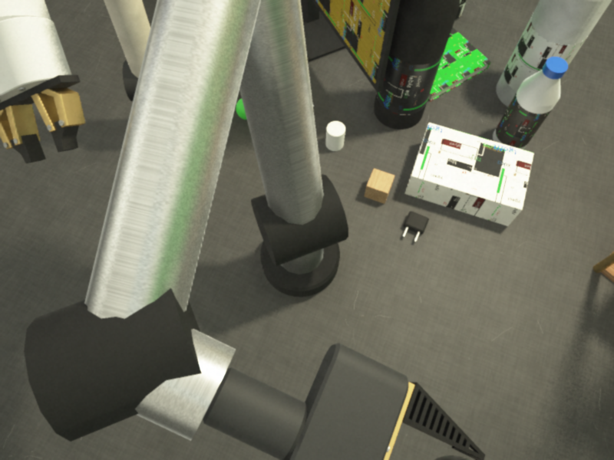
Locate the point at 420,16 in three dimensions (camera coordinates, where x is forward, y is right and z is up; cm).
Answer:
(64.3, 14.8, 28.0)

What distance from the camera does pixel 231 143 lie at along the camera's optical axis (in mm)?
843

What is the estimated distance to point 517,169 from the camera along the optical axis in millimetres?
754

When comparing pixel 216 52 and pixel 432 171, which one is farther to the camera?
pixel 432 171

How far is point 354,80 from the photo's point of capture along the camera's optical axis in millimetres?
902

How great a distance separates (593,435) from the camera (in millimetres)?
648

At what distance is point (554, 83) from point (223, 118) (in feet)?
1.85

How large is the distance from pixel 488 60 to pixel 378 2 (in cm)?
34.1

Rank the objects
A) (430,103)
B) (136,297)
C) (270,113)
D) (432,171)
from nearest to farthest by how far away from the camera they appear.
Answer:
(136,297), (270,113), (432,171), (430,103)

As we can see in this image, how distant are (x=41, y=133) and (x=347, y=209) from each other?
54.6 cm

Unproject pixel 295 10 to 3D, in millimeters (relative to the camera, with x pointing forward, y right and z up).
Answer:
(403, -9, 180)

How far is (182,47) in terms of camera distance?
31.8 centimetres

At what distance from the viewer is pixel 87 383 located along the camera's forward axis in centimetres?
30.7

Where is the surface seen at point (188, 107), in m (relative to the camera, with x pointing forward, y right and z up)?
(0.320, -0.077, 0.080)

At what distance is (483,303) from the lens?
724mm

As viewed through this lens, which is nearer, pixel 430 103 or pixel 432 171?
pixel 432 171

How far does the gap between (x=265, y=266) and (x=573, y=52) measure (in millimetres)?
572

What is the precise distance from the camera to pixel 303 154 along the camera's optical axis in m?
0.51

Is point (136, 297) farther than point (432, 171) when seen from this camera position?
No

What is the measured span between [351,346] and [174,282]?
41.6cm

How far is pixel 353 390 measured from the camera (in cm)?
35.5

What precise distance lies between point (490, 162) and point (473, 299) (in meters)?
0.21

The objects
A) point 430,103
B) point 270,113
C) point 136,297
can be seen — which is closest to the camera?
point 136,297
